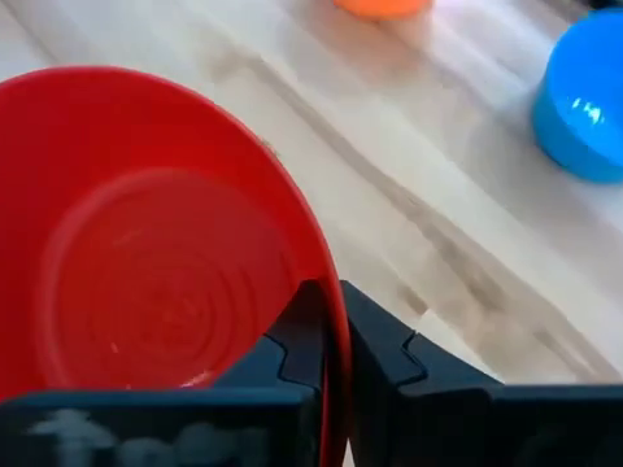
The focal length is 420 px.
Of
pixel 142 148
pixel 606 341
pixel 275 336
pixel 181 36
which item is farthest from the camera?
pixel 181 36

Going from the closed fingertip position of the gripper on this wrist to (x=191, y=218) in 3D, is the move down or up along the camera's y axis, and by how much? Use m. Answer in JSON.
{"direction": "up", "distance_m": 0.023}

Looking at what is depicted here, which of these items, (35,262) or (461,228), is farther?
(461,228)

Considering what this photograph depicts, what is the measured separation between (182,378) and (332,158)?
20.3 centimetres

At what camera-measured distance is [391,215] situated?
11.51 inches

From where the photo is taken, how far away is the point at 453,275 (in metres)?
0.281

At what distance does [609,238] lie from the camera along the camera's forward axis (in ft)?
0.954

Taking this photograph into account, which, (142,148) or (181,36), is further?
(181,36)

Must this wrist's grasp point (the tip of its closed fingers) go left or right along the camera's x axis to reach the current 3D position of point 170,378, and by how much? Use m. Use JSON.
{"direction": "left", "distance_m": 0.053}

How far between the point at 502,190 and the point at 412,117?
0.083 metres

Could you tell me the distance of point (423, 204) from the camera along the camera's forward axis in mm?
295

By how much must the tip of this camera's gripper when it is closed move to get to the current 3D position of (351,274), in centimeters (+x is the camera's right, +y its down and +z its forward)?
(1.9, 0.9, 17.0)

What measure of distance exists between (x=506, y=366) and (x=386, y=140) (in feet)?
0.557

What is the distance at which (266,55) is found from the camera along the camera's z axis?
33.0 centimetres

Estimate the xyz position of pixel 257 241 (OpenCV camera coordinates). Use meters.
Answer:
(-0.017, 0.003, 0.136)

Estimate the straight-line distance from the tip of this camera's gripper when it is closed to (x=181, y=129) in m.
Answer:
0.065

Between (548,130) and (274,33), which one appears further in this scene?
(274,33)

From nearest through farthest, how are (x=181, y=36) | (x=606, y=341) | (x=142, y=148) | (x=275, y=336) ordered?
(x=275, y=336), (x=142, y=148), (x=606, y=341), (x=181, y=36)

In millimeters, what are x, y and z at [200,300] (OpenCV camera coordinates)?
(-37, 22, 138)

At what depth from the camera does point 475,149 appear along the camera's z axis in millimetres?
309

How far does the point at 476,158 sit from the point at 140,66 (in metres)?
0.264

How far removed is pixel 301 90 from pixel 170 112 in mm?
224

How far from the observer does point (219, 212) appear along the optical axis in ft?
0.448

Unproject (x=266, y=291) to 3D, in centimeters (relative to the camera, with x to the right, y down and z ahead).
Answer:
(-1.5, 1.8, 13.6)

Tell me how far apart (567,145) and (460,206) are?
7.7 centimetres

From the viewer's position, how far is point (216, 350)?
5.42 inches

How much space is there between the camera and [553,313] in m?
0.275
